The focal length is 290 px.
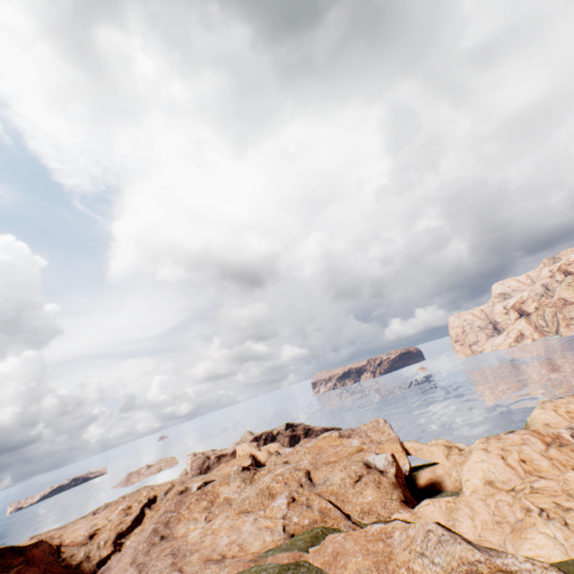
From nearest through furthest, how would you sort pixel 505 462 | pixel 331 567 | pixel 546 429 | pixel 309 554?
1. pixel 331 567
2. pixel 309 554
3. pixel 505 462
4. pixel 546 429

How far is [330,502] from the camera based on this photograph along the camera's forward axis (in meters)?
35.3

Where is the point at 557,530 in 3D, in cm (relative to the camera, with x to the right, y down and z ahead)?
(1666, 1501, 1769)

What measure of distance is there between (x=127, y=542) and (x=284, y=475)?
30767 millimetres

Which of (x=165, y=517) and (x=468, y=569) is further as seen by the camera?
(x=165, y=517)

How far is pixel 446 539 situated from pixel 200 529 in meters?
32.4

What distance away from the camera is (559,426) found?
41.2 metres

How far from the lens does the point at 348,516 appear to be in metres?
32.7

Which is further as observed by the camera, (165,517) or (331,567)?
(165,517)

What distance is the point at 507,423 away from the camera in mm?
67062

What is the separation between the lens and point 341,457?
4822cm

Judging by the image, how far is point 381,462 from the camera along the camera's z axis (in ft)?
128

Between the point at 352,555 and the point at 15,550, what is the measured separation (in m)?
43.6

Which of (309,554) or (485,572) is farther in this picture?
(309,554)

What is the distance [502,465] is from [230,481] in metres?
45.6

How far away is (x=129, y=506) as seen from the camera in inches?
2324

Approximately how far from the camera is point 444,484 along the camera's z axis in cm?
3897

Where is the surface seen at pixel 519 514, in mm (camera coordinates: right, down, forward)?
(15927, 15559, 19641)

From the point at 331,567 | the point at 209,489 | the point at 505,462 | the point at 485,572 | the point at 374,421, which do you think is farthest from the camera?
the point at 374,421

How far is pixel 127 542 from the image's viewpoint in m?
48.3

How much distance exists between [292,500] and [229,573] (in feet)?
40.6

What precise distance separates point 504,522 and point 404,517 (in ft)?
26.6

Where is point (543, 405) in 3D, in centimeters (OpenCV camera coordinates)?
(4116, 1903, 4597)
